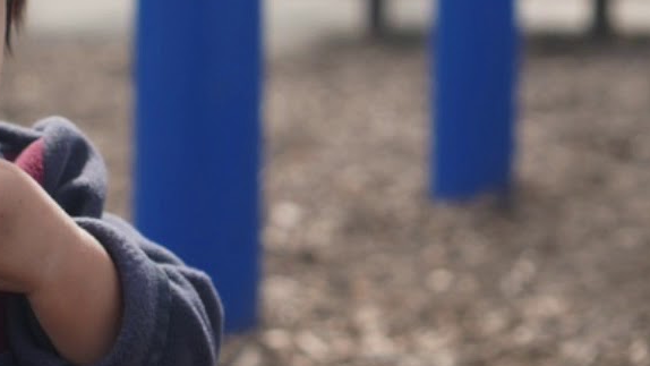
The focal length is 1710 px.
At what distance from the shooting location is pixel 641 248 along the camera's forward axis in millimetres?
4017

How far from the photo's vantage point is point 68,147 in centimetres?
182

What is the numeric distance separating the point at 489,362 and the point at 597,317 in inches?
13.8

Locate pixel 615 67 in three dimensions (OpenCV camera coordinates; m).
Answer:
(1.12, -0.45, 6.67)

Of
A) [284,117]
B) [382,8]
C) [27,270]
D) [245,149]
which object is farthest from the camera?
[382,8]

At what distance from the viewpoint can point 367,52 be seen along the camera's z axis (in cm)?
749

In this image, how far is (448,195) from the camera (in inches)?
178

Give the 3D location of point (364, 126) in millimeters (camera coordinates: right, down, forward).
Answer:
(130, -190, 5746)

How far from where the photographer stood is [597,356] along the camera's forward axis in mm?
3263

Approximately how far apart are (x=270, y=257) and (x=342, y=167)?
1.01m

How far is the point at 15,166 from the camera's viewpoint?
165cm

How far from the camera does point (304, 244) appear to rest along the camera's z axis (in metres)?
4.18

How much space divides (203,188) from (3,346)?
144cm

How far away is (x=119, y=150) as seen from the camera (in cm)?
522

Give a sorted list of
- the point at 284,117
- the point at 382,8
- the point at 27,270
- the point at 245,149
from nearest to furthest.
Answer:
1. the point at 27,270
2. the point at 245,149
3. the point at 284,117
4. the point at 382,8

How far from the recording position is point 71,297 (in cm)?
163

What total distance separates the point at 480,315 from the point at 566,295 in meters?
0.23

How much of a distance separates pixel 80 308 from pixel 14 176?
147 millimetres

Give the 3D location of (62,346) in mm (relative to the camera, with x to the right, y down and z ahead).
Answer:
(-254, 158, 1657)

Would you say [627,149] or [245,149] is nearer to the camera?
[245,149]

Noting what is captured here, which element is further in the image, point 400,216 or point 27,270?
point 400,216

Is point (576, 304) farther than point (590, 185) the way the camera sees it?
No

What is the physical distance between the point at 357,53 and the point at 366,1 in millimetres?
790
